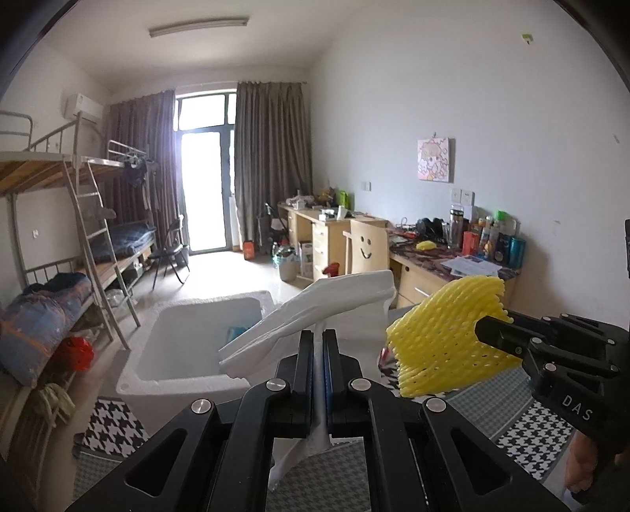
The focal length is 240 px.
Taking 400 millimetres as the threshold, is the foam box at pixel (x=177, y=355) beyond it from the camera? Answer yes or no.
Answer: No.
Quick one: depth of point (x=236, y=286)?
Answer: 2468 millimetres.
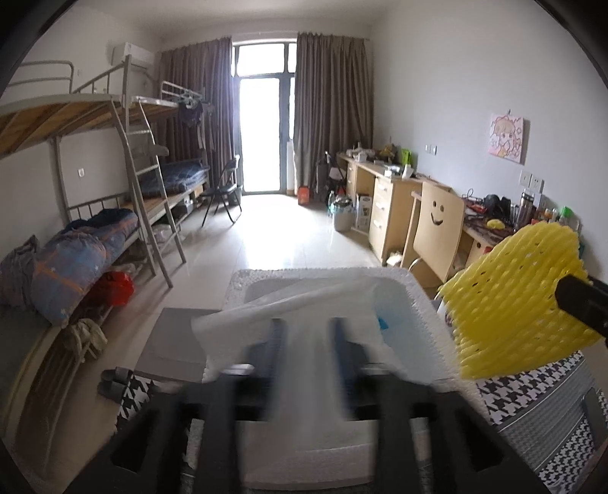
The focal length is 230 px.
Taking 200 millimetres as the threshold, is the white foam sheet at pixel (x=300, y=319) beyond it from the camera? Answer yes or no.
Answer: No.
Quick one: depth of point (x=225, y=168)?
Answer: 2407 millimetres.
